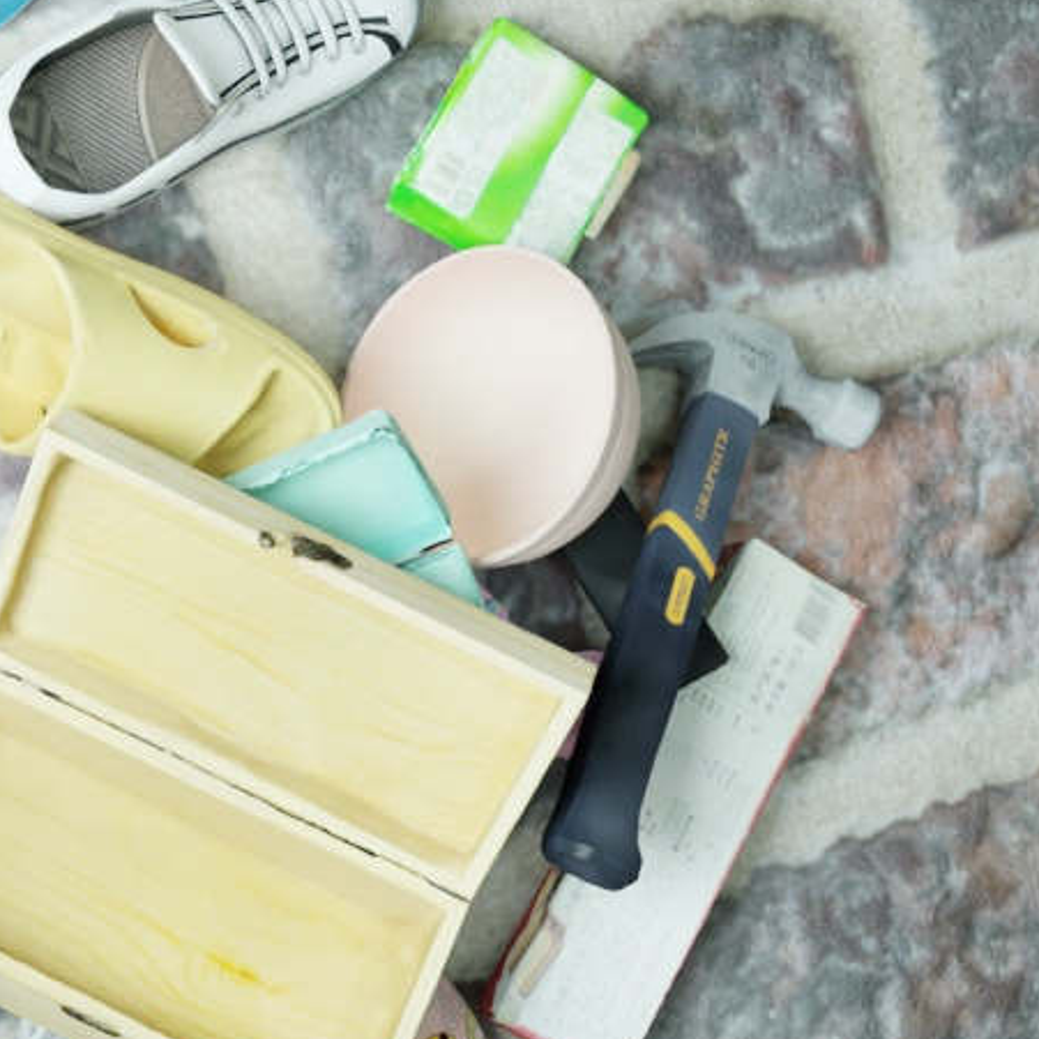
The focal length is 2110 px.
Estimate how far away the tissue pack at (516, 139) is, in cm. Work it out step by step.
Endpoints: (569, 58), (455, 250)
Physical size ≈ 11.0 cm
Size in the image = sqrt((569 - 455)^2 + (250 - 58)^2) = 223 px
Depth = focal length * physical size / size in the image = 2110 * 11.0 / 223 = 104.1 cm
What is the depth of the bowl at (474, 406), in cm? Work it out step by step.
Endpoints: (407, 280), (604, 511)
Physical size ≈ 14.2 cm
Size in the image = sqrt((604 - 407)^2 + (511 - 280)^2) = 304 px
Depth = focal length * physical size / size in the image = 2110 * 14.2 / 304 = 98.6 cm
